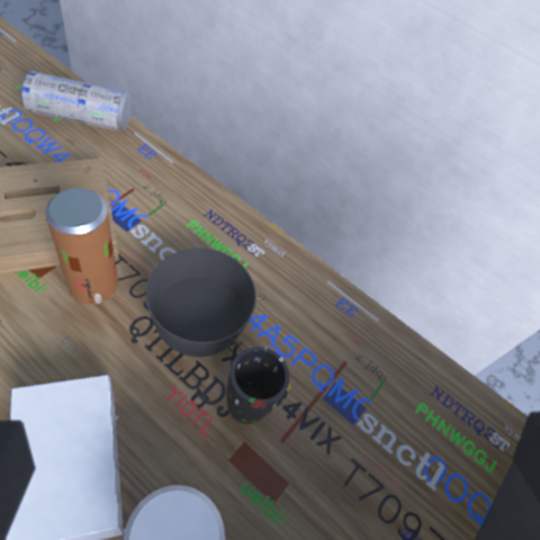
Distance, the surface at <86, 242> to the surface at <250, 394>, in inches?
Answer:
~9 in
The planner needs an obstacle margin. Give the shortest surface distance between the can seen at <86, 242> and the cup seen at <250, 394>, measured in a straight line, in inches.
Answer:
~6 in
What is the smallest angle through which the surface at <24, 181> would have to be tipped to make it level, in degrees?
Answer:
~0°
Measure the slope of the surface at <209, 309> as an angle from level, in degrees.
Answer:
~0°
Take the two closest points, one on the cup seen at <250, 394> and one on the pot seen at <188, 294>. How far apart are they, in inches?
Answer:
~1 in
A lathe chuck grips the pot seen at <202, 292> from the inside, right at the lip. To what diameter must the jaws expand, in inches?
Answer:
~4 in
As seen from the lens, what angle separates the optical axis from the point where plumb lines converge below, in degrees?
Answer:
~35°
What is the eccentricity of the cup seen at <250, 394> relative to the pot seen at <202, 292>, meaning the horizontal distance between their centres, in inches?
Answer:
~4 in
